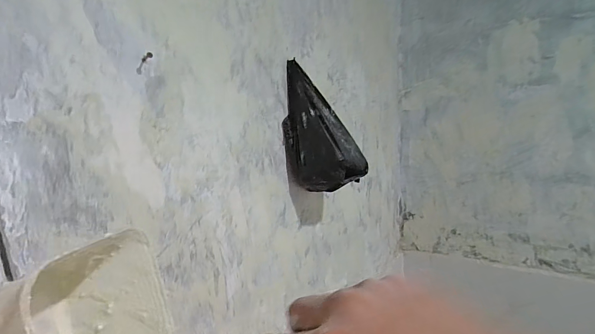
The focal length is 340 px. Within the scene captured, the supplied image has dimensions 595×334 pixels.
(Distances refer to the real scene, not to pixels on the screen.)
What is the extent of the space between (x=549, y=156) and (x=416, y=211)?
0.39m

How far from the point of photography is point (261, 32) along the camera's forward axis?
534 mm

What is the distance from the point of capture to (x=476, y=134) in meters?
0.99

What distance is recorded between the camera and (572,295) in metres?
0.97

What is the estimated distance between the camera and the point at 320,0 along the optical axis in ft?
2.22

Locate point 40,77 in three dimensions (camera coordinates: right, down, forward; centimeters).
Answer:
(-22.3, -7.8, 29.5)

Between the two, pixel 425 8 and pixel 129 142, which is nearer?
pixel 129 142

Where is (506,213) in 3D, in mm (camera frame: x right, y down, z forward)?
(606, 135, 983)

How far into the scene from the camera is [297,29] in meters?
0.61

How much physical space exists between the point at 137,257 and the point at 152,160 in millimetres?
140

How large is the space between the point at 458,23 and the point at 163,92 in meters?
0.91

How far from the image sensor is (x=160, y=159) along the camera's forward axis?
15.41 inches

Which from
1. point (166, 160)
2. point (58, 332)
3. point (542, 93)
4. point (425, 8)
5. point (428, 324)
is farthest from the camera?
point (425, 8)

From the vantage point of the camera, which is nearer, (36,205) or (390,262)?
(36,205)

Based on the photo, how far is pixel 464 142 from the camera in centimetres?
101.2

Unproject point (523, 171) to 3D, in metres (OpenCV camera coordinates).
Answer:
(0.638, 0.013, 0.956)

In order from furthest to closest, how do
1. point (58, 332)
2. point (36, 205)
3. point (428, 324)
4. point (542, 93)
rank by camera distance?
point (542, 93) → point (36, 205) → point (58, 332) → point (428, 324)

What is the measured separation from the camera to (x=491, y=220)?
1004mm

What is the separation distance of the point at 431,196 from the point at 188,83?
0.89 m

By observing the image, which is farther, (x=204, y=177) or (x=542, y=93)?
(x=542, y=93)

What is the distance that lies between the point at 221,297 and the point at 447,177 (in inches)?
32.23

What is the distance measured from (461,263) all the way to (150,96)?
1033mm

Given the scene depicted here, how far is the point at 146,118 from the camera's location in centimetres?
37.6
